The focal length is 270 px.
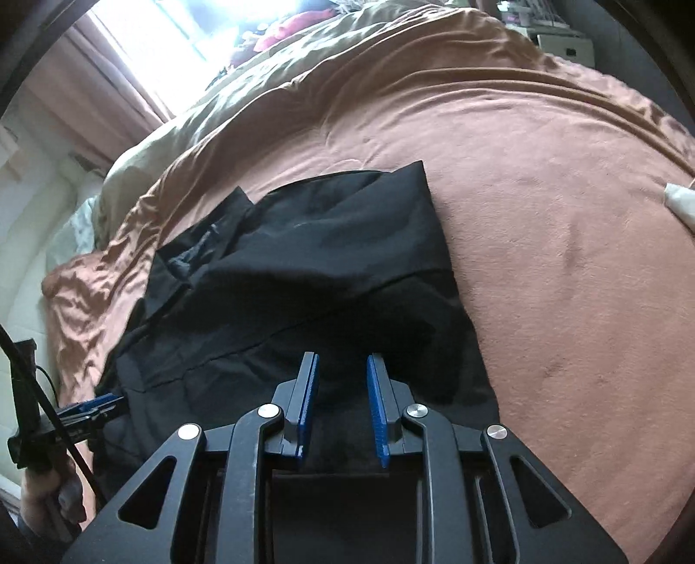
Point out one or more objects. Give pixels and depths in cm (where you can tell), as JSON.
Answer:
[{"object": "beige duvet", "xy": [269, 77]}, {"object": "bright window", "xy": [173, 40]}, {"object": "cover", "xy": [543, 217], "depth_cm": 16.3}]

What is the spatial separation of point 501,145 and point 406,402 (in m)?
0.253

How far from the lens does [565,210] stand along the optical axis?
0.155 m

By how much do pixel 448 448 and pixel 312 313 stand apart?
0.113 m

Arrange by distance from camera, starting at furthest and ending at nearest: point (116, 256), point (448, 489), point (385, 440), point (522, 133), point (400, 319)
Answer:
point (116, 256) > point (522, 133) > point (400, 319) > point (385, 440) > point (448, 489)

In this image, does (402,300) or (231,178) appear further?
(231,178)

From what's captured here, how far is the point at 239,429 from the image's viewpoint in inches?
2.67

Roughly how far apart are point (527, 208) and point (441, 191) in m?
0.075

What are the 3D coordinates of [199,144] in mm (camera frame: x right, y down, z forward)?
(-262, -253, 379)

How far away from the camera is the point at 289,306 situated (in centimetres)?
16.6

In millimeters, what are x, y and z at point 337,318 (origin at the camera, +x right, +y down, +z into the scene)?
(-5, 18, 151)

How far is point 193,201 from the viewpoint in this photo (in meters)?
0.418

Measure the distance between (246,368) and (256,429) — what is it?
11.9 centimetres

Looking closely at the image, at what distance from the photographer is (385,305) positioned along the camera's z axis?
14.1cm

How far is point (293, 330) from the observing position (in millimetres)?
163

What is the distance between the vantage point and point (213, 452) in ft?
0.199

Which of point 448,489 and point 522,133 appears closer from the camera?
point 448,489

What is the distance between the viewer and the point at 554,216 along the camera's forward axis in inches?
6.24
